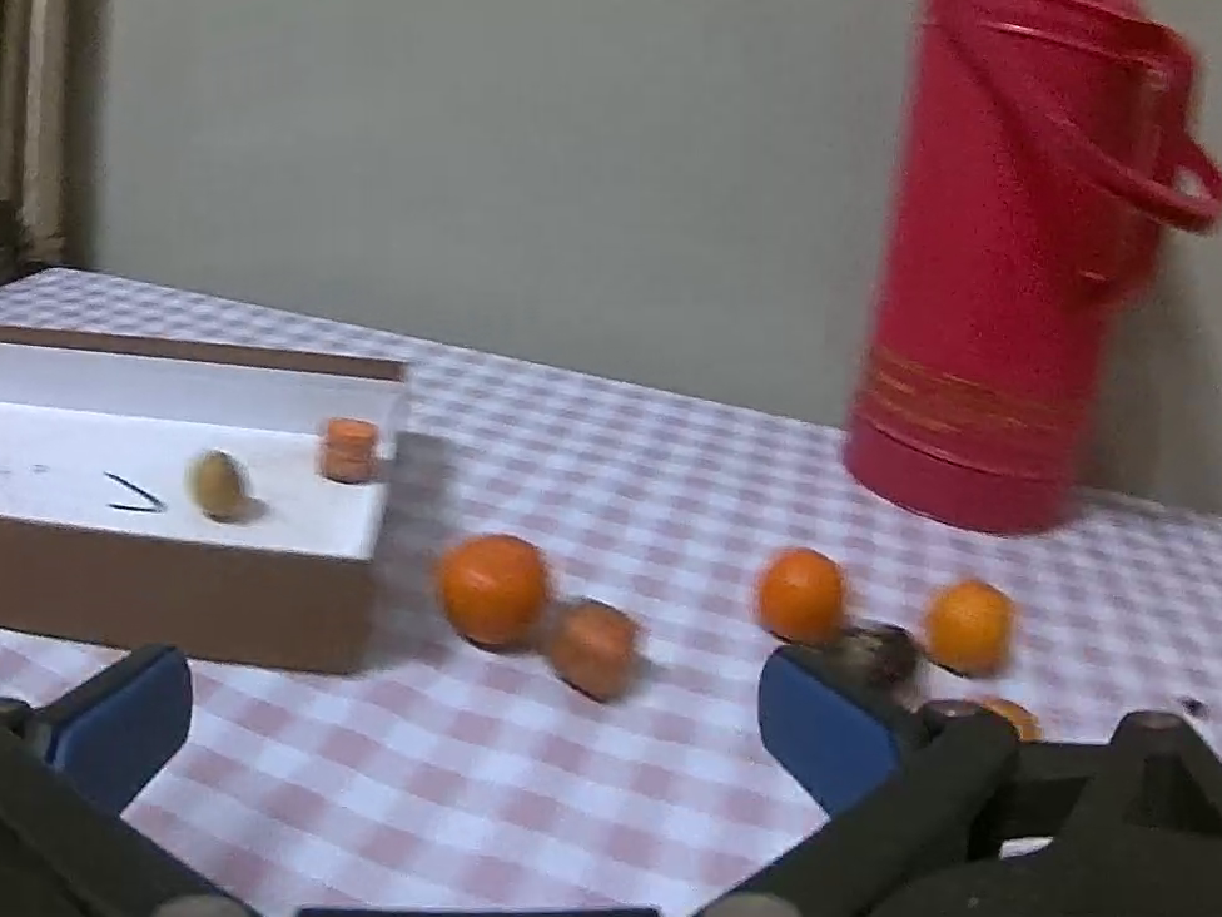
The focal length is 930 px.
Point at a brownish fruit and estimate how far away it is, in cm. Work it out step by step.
Position in the image: (218, 482)
Opposite edges: (199, 458), (243, 520)
Span in pixels = sqrt((243 - 199)^2 + (520 - 458)^2) = 76 px
Physical span: about 3.3 cm
Depth = focal length * physical span / span in pixels = 930 * 3.3 / 76 = 40.4 cm
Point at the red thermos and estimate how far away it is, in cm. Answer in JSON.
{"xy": [1023, 211], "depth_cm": 39.6}
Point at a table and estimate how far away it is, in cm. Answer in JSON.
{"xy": [629, 762], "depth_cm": 27.1}
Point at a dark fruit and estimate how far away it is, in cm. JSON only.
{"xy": [875, 655], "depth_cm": 28.4}
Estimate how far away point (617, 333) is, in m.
0.660
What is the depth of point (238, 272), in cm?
77.0
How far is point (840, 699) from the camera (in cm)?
10.7
